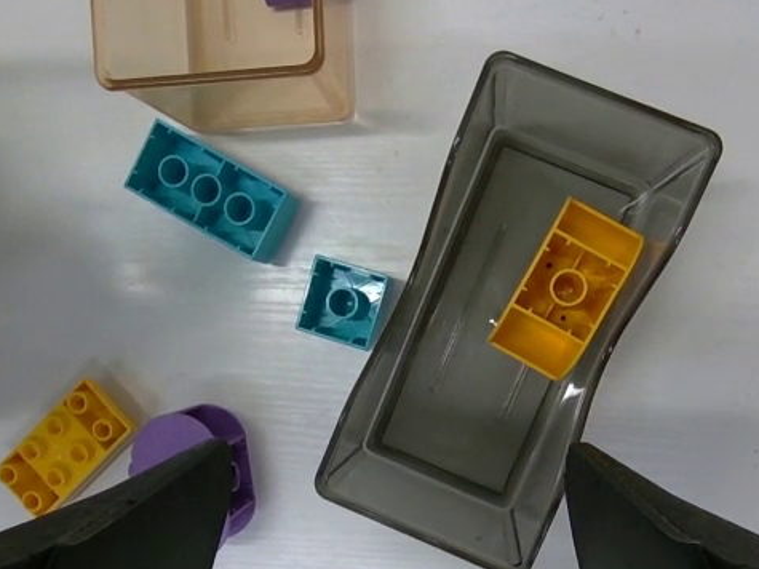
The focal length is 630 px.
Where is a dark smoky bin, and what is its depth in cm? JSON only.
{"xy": [422, 341], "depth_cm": 27.2}
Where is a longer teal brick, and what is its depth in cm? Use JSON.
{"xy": [208, 189], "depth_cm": 26.1}
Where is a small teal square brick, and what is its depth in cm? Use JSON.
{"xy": [344, 301], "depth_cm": 25.8}
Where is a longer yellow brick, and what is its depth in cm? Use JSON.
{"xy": [63, 445], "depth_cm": 27.4}
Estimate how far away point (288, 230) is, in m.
0.273
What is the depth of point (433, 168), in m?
0.266
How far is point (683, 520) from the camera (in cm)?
9.5
